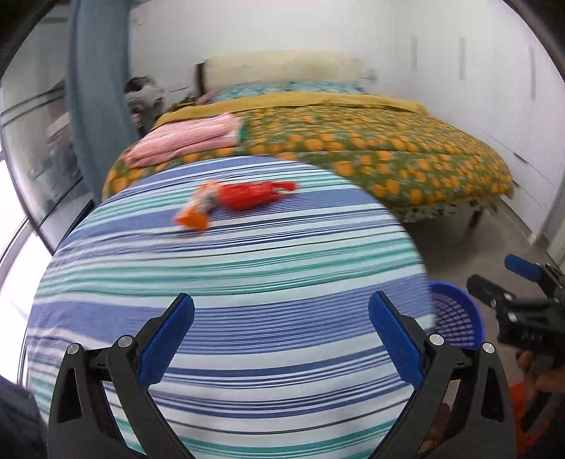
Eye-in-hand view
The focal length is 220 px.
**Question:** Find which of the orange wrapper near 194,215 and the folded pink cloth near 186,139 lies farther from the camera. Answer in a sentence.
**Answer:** Looking at the orange wrapper near 194,215 and the folded pink cloth near 186,139, the one further back is the folded pink cloth.

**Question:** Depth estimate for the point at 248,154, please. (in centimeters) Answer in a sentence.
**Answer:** The photo places the point at 248,154 at a depth of 52.6 centimeters.

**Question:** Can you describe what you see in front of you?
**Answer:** I see a bedroom with a striped cloth spread over a surface in front of me, two small shiny packets lying on it, and a bed with a patterned orange and green cover behind.

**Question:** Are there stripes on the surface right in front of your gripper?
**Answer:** Yes, there are.

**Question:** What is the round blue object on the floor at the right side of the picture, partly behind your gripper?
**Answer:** It looks like a blue plastic basket with holes in its side.

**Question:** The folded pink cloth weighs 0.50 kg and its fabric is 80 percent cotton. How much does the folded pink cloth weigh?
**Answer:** The folded pink cloth weighs 0.50 kg.

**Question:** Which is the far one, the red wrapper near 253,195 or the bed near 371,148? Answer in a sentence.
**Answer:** Comparing how far the red wrapper near 253,195 and the bed near 371,148 are from the camera, the farther is the bed.

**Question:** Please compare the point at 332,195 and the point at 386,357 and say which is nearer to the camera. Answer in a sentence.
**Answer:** Comparing the point at 332,195 with the point at 386,357, the nearer to the camera is the point at 386,357.

